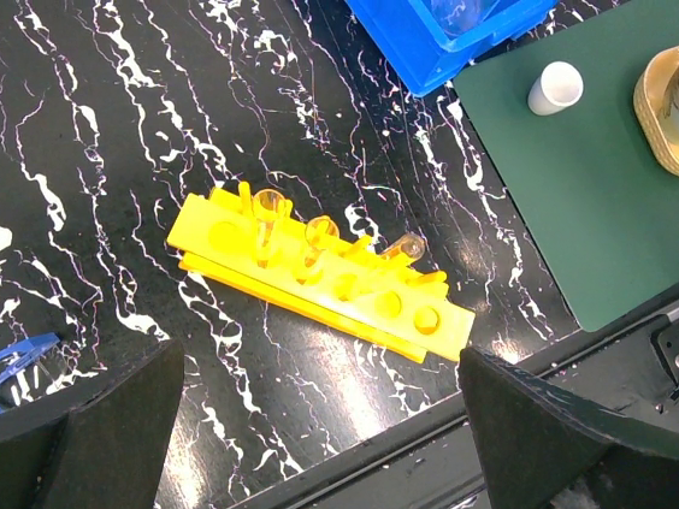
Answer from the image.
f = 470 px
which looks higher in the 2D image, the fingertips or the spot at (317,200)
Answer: The spot at (317,200) is higher in the 2D image.
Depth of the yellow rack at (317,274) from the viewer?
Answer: Maybe 13.1 inches.
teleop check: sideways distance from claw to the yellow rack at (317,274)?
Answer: It comes to 0.3 inches left.
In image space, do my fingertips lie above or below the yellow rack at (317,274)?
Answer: The fingertips appear below the yellow rack at (317,274) in the frame.
